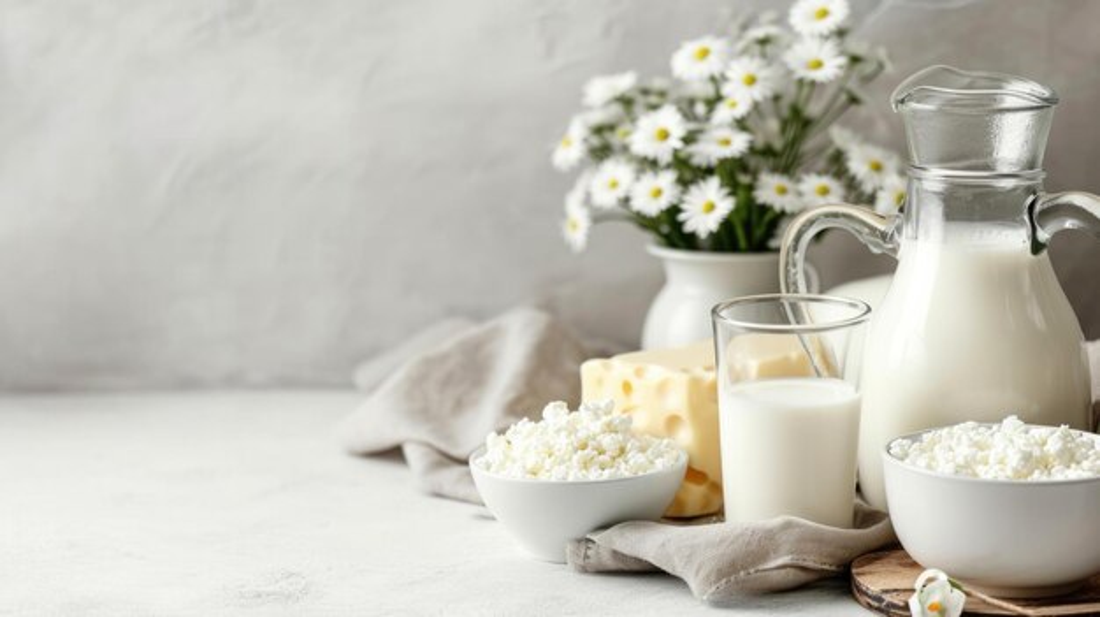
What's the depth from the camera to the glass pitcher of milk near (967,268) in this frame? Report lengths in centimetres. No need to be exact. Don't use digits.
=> One hundred twenty-four centimetres
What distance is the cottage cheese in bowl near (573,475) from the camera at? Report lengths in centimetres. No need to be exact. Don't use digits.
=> One hundred twenty-six centimetres
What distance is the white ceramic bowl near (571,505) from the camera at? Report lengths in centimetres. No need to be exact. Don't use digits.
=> One hundred twenty-five centimetres
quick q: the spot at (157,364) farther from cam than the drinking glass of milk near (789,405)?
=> Yes
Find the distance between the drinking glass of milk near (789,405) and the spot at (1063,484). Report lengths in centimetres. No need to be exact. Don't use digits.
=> Sixteen centimetres
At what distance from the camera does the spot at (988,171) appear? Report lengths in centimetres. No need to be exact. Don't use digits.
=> One hundred twenty-five centimetres
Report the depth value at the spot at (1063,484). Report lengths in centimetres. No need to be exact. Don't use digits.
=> One hundred fourteen centimetres
